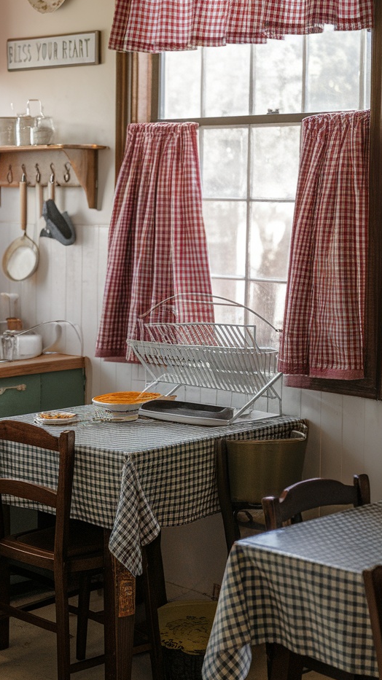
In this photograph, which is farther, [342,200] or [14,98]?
[14,98]

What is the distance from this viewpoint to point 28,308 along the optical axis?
438cm

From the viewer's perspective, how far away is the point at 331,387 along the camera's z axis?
3.41 meters

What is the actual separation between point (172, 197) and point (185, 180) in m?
0.08

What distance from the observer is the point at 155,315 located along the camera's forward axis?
151 inches

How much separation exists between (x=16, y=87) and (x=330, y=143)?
1.64m

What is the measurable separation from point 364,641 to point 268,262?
74.4 inches

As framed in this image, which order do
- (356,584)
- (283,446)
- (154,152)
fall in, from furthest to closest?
1. (154,152)
2. (283,446)
3. (356,584)

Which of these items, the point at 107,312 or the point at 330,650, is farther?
the point at 107,312

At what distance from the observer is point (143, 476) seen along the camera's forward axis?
2.97 m

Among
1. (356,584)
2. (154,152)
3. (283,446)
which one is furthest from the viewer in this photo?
(154,152)

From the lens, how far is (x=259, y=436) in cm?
335

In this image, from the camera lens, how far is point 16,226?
4386 mm

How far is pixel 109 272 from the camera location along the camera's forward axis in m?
3.90

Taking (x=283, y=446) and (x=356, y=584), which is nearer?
(x=356, y=584)

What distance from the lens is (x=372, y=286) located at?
3.28 metres

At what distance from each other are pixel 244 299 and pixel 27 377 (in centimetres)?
92

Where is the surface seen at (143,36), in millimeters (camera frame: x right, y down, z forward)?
(-179, -1142, 3750)

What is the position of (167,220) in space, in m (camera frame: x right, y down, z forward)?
(-0.09, -0.45, 3.78)

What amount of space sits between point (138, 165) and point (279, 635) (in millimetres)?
2156

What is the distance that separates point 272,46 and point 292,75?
0.15 m

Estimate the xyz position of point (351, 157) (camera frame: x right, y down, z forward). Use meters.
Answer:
(0.52, -0.60, 3.28)

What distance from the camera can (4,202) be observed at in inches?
174
